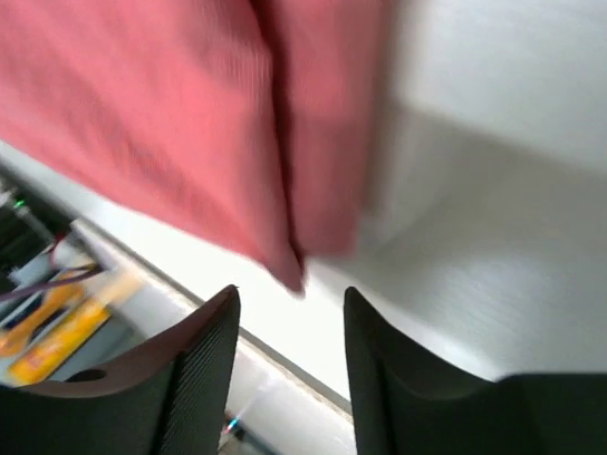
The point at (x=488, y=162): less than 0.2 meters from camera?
Yes
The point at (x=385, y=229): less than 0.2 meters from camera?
Yes
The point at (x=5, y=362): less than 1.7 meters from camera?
Yes
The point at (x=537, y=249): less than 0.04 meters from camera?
No
